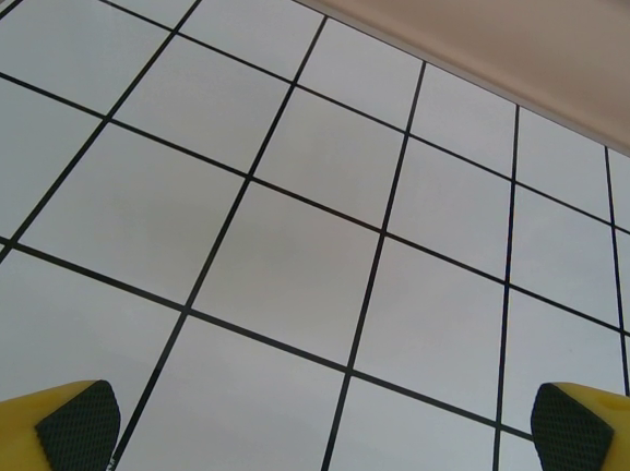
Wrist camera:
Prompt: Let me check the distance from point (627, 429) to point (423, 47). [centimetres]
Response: About 40.8 cm.

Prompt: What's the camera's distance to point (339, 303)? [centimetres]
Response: About 26.8 cm.

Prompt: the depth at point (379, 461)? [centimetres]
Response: About 23.1 cm.

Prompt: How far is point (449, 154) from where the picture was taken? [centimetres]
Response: About 35.7 cm.

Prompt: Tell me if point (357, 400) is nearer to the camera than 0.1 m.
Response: No.

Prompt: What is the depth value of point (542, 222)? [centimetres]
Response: About 34.9 cm.

